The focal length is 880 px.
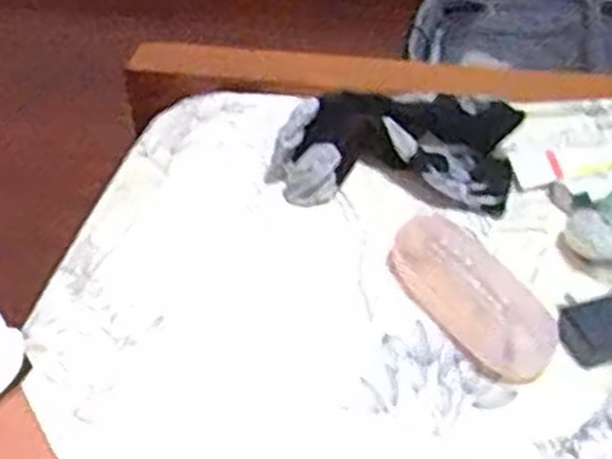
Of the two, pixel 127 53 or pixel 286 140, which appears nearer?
pixel 286 140

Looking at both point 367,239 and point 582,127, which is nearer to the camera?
point 367,239

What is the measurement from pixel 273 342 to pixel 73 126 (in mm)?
497

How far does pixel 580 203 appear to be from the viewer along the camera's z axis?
75.8 cm

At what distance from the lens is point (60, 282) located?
72.4 cm

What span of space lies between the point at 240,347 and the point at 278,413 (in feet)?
0.21

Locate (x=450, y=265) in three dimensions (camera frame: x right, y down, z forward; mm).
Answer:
(108, 27, 658)

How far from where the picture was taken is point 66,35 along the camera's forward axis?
1.03 m

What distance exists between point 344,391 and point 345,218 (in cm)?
18.8

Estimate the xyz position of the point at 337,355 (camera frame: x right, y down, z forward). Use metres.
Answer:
(0.023, 0.093, 0.648)

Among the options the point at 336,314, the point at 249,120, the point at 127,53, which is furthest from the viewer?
the point at 127,53

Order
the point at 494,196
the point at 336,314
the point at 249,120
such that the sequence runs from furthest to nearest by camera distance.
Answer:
the point at 249,120
the point at 494,196
the point at 336,314

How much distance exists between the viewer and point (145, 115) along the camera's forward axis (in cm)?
100.4

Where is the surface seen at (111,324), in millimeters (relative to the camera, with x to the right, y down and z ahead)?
(-146, 71, 658)

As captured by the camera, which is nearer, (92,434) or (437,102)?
(92,434)

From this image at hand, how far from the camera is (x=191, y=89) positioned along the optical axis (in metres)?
0.96

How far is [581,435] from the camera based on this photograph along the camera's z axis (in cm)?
56.8

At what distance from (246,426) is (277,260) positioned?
0.18 metres

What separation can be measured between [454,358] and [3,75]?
0.69 metres

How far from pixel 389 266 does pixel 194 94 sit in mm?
354

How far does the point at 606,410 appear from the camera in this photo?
0.59 m

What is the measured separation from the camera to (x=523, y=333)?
640mm

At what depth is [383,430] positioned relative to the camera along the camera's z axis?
599mm
